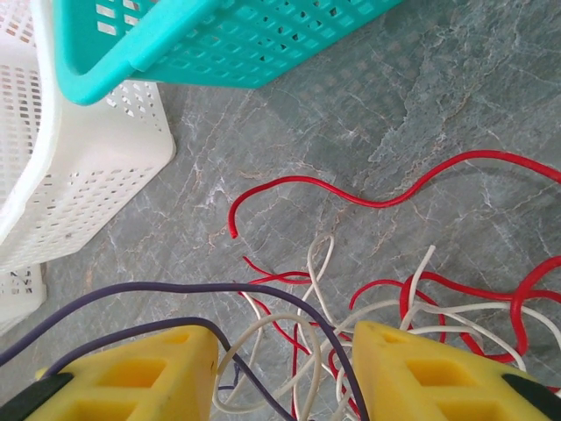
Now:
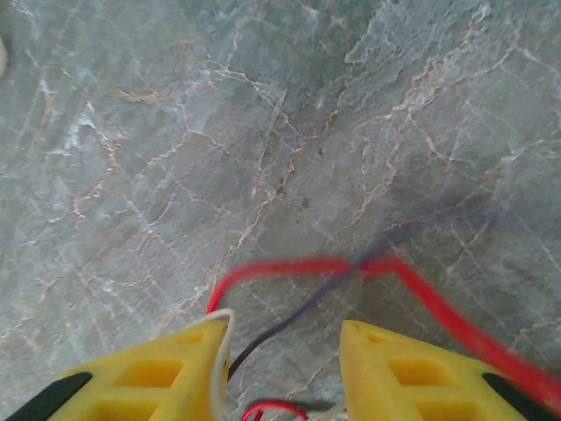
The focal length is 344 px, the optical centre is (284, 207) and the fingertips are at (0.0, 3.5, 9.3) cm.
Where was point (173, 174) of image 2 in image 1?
[269, 222]
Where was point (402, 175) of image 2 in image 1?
[400, 227]
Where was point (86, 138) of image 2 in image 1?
[218, 198]
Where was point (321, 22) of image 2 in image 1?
[355, 138]
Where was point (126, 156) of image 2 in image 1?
[242, 210]
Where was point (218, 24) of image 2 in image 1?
[298, 137]
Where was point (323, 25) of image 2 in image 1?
[356, 140]
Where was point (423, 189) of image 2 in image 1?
[412, 235]
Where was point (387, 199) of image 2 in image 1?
[392, 241]
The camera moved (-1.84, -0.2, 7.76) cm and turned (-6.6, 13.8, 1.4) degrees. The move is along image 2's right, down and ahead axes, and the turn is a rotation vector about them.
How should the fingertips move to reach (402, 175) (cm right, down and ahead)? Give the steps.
Match in image 1: (400, 227)
Lens distortion: small
Without the rotation = (400, 227) rotated by (6.6, -13.8, -1.4) degrees = (313, 185)
Parallax in x = 313 - 402 = -89 px
Pixels from centre = 313 - 284 = 29 px
Depth = (focal length · move right - pixels from centre · move ahead) / parallax = (344 · (-1.84) - 29 · 7.76) / (-89) = (-632.96 - 225.04) / (-89) = -858 / (-89) = 9.6 cm
Right of the camera = (x - centre x) · depth / focal length = (402 - 284) · 9.6 / 344 = 3.3 cm
Down from the camera = (y - centre y) · depth / focal length = (175 - 207) · 9.6 / 344 = -0.9 cm
From the fingertips = (right, down, depth) - fingertips = (3.3, -0.9, 9.6) - (0.0, 3.5, 9.3) = (3.3, -4.4, 0.3) cm
Between the fingers? no
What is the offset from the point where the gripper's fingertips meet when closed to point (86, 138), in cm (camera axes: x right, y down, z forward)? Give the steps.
Match in image 1: (218, 198)
Lens distortion: small, but there's too little parallax to triangulate reliably
Depth by eye ≈ 14.5 cm
Right of the camera = (x - centre x) · depth / focal length = (86 - 284) · 14.5 / 344 = -8.3 cm
Down from the camera = (y - centre y) · depth / focal length = (138 - 207) · 14.5 / 344 = -2.9 cm
From the fingertips = (right, down, depth) - fingertips = (-8.3, -2.9, 14.5) - (0.0, 3.5, 9.3) = (-8.3, -6.4, 5.2) cm
Between the fingers? no
